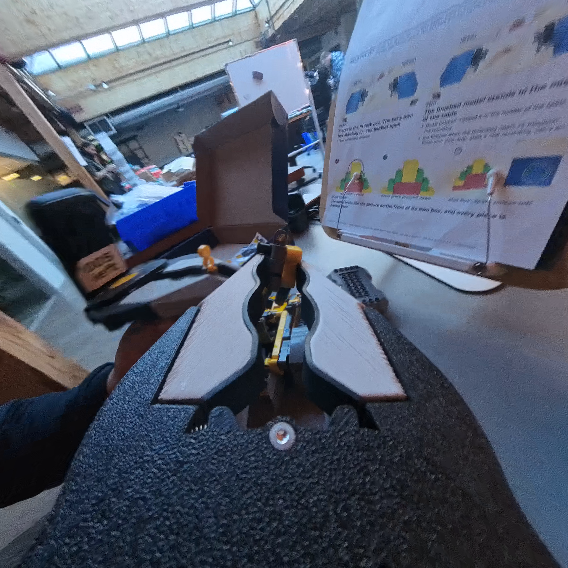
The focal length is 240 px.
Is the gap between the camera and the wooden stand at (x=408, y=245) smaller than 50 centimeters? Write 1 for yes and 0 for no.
1
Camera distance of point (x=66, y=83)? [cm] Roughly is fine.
Approximately 485 centimeters
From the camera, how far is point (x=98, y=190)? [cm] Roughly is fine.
Approximately 398 centimeters
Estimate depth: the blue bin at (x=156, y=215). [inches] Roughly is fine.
Approximately 28 inches
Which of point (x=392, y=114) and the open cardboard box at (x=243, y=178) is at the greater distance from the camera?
The open cardboard box at (x=243, y=178)
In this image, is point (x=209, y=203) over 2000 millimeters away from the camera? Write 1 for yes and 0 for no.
0
